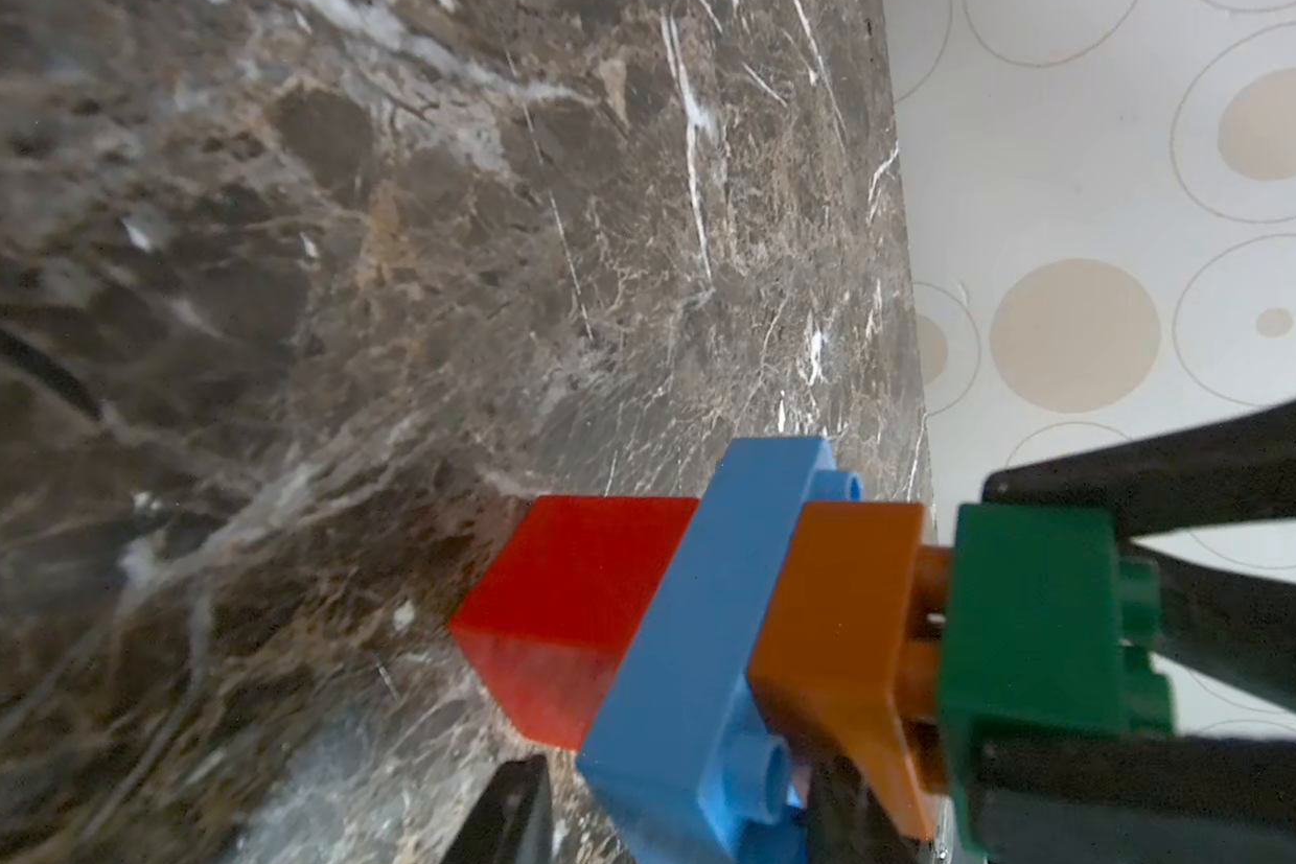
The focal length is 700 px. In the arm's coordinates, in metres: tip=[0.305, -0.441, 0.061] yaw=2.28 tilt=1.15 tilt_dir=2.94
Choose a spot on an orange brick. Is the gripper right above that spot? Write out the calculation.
Orange brick: pixel (847, 628)
Where the gripper would land: (671, 795)
Error right in the image ~ 0.008 m
Error up in the image ~ 0.021 m
Image right, in the arm's axes = (cos(yaw), sin(yaw)) = (cos(2.28), sin(2.28)) = (-0.651, 0.759)
Image up, in the arm's axes = (-sin(yaw), cos(yaw)) = (-0.759, -0.651)
Move = error right * image right + error up * image up = 0.008 * (-0.651, 0.759) + 0.021 * (-0.759, -0.651) = (-0.021, -0.008) m
Goal = tip + move = (0.305, -0.441) + (-0.021, -0.008) = (0.284, -0.449) m
Length of the move = sqrt((-0.021)**2 + (-0.008)**2) = 0.022 m
Lined up (within 0.02 m)? 0.022 >= 0.02, so no
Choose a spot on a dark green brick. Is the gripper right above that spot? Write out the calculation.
Dark green brick: pixel (1035, 628)
Where the gripper would land: (671, 795)
Error right in the image ~ 0.009 m
Error up in the image ~ 0.023 m
Image right, in the arm's axes = (cos(yaw), sin(yaw)) = (cos(2.28), sin(2.28)) = (-0.651, 0.759)
Image up, in the arm's axes = (-sin(yaw), cos(yaw)) = (-0.759, -0.651)
Move = error right * image right + error up * image up = 0.009 * (-0.651, 0.759) + 0.023 * (-0.759, -0.651) = (-0.023, -0.008) m
Goal = tip + move = (0.305, -0.441) + (-0.023, -0.008) = (0.282, -0.449) m
Length of the move = sqrt((-0.023)**2 + (-0.008)**2) = 0.024 m
Lined up (within 0.02 m)? 0.024 >= 0.02, so no
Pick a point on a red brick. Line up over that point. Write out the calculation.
Red brick: pixel (570, 608)
Where the gripper would land: (671, 795)
Error right in the image ~ 0.007 m (measured in the arm's xy plane; from this camera angle, the point appears left of the landing spot)
Error up in the image ~ 0.020 m
Image right, in the arm's axes = (cos(yaw), sin(yaw)) = (cos(2.28), sin(2.28)) = (-0.651, 0.759)
Image up, in the arm's axes = (-sin(yaw), cos(yaw)) = (-0.759, -0.651)
Move = error right * image right + error up * image up = 0.007 * (-0.651, 0.759) + 0.020 * (-0.759, -0.651) = (-0.020, -0.008) m
Goal = tip + move = (0.305, -0.441) + (-0.020, -0.008) = (0.285, -0.449) m
Length of the move = sqrt((-0.020)**2 + (-0.008)**2) = 0.022 m
Lined up before the move (within 0.02 m)? 0.022 >= 0.02, so no
